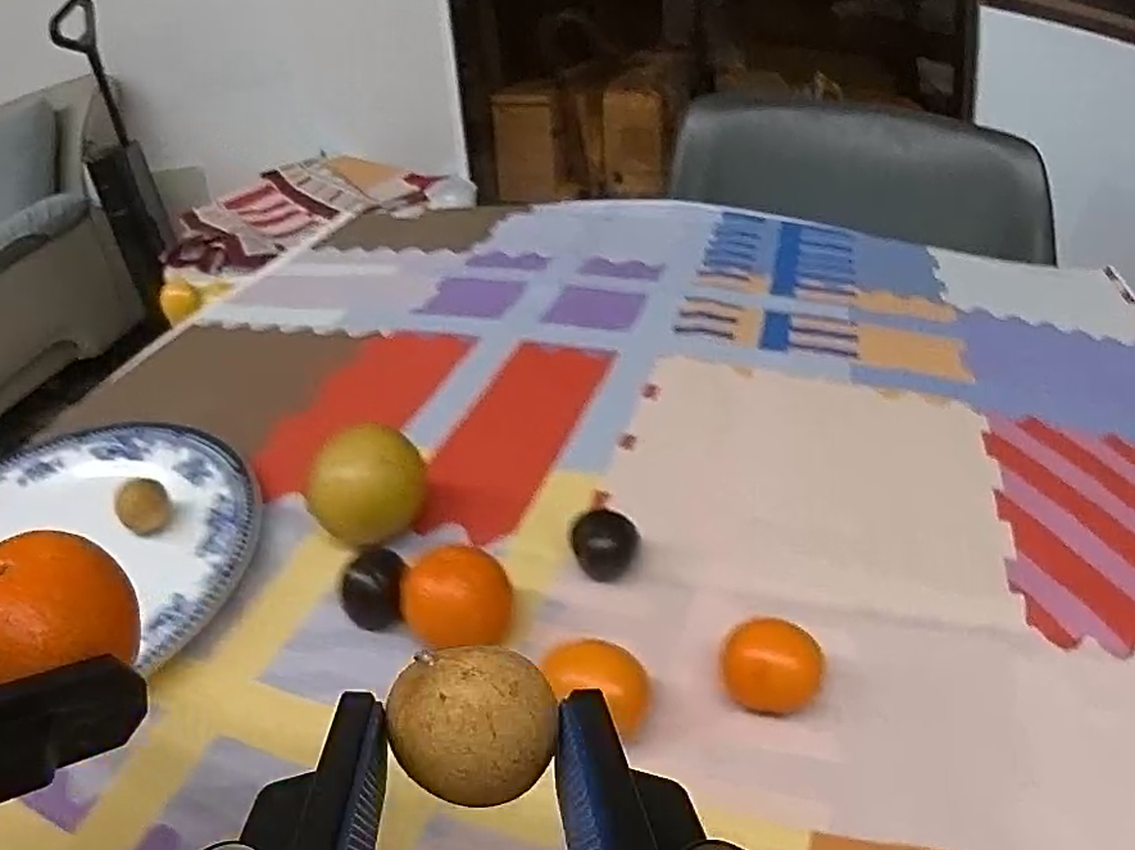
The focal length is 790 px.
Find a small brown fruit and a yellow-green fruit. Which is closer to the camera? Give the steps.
Small brown fruit: at (468, 716), depth ≈ 10.6 cm
Yellow-green fruit: at (368, 478), depth ≈ 31.2 cm
Comparison: 10.6 < 31.2
Answer: small brown fruit
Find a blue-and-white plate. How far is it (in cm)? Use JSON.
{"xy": [190, 566], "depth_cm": 32.4}
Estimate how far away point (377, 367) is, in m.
0.465
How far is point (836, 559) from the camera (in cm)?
29.7
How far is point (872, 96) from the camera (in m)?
1.093
